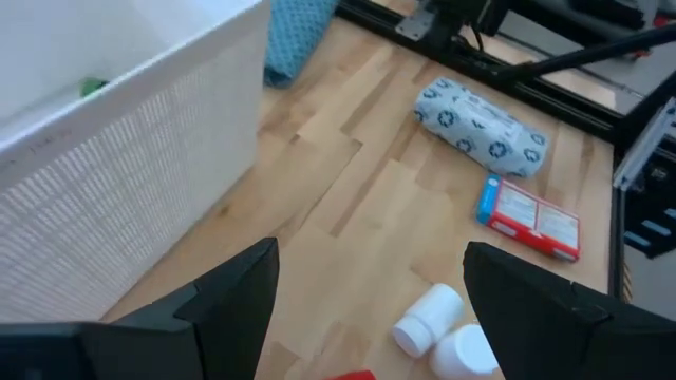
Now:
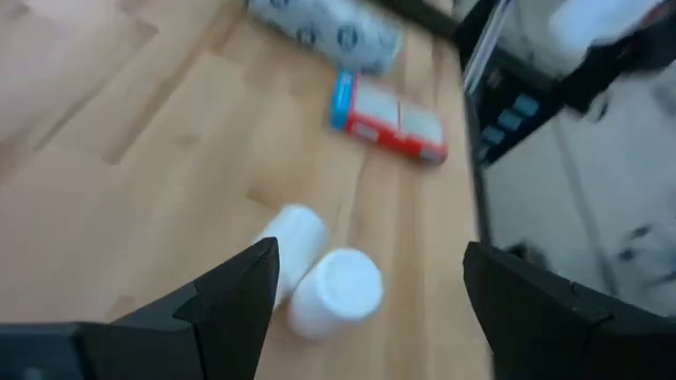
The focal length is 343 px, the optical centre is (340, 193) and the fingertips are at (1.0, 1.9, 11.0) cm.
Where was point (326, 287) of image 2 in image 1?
[462, 349]
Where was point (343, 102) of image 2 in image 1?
[488, 203]
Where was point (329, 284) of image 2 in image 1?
[463, 348]
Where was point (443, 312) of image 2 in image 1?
out of view
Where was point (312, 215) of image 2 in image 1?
[454, 293]
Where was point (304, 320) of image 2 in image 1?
[445, 370]
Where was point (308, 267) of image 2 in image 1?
[448, 331]
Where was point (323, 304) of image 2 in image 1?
[459, 360]
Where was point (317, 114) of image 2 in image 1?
[467, 210]
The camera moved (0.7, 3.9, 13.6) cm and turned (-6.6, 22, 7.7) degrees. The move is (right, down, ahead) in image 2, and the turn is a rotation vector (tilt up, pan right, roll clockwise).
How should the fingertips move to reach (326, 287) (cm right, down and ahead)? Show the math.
Match in image 1: (462, 349)
Lens distortion: small, but the parallax is too slight for a reliable depth
Depth: about 18.0 cm
Right of the camera = (x - centre x) * depth / focal length = (326 - 340) * 18.0 / 343 = -0.7 cm
Down from the camera = (y - centre y) * depth / focal length = (287 - 193) * 18.0 / 343 = 4.9 cm
From the fingertips = (right, down, depth) - fingertips = (-0.7, 4.9, 18.0) - (1.0, 1.9, 11.0) = (-1.7, 3.0, 7.0) cm
Between the fingers? no
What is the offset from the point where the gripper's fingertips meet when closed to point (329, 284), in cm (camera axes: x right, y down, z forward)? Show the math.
Match in image 1: (463, 348)
Lens distortion: small, but the parallax is too slight for a reliable depth
Depth: about 18.1 cm
Right of the camera = (x - centre x) * depth / focal length = (329 - 340) * 18.1 / 343 = -0.6 cm
Down from the camera = (y - centre y) * depth / focal length = (284 - 193) * 18.1 / 343 = 4.8 cm
From the fingertips = (right, down, depth) - fingertips = (-0.6, 4.8, 18.1) - (1.0, 1.9, 11.0) = (-1.6, 2.9, 7.1) cm
Between the fingers? no
